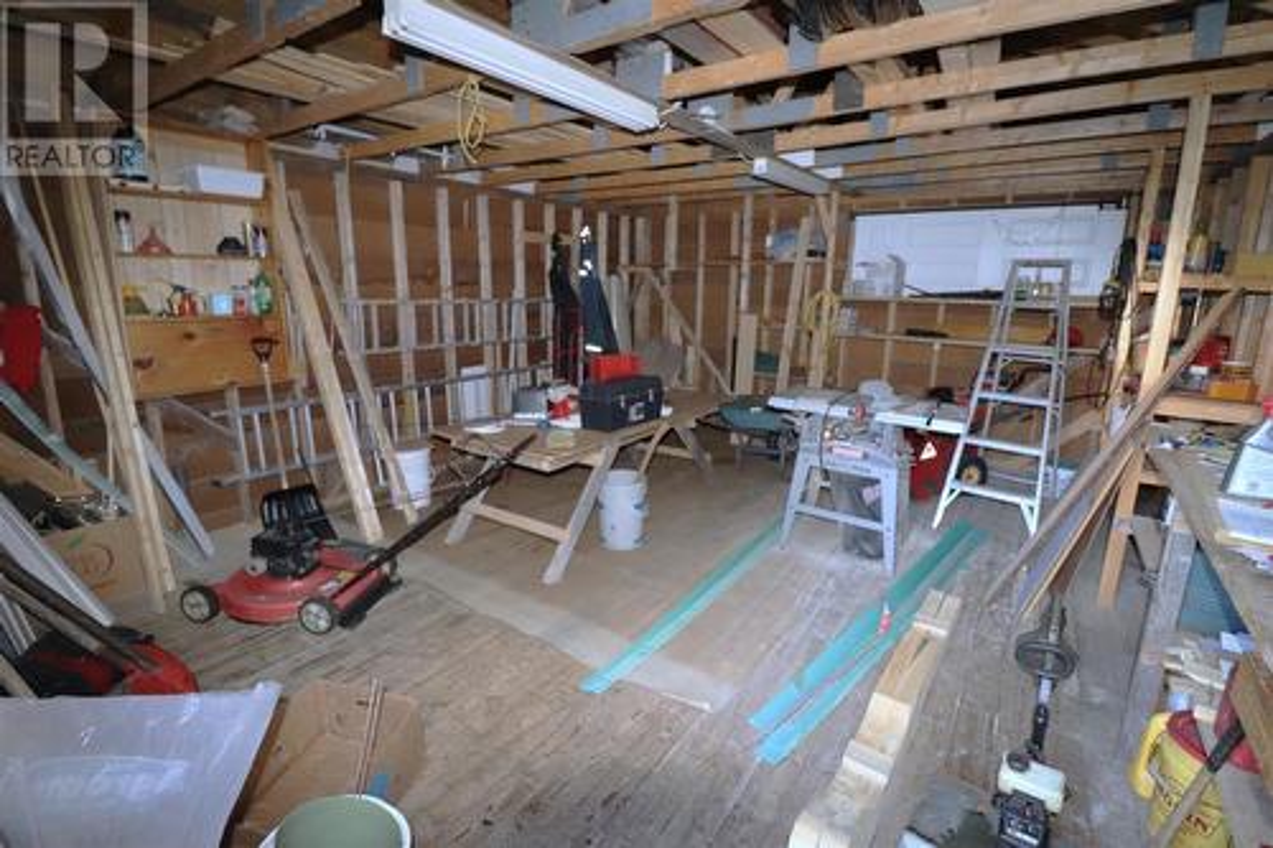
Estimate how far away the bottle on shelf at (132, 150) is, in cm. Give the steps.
Edge pixels: (130, 125), (131, 181)
Real size: about 27.8 cm
Size in the image = sqrt((131 - 130)^2 + (181 - 125)^2) = 56 px
Focal length: about 600 px
Distance = focal length * real size / size in the image = 600 * 27.8 / 56 = 297.9 cm
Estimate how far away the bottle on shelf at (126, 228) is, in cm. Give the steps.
Edge pixels: (120, 208), (129, 253)
Real size: about 23.1 cm
Size in the image = sqrt((129 - 120)^2 + (253 - 208)^2) = 46 px
Distance = focal length * real size / size in the image = 600 * 23.1 / 46 = 301.3 cm
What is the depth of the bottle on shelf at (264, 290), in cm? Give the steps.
Edge pixels: (259, 271), (267, 315)
Real size: about 26.7 cm
Size in the image = sqrt((267 - 259)^2 + (315 - 271)^2) = 45 px
Distance = focal length * real size / size in the image = 600 * 26.7 / 45 = 356.0 cm
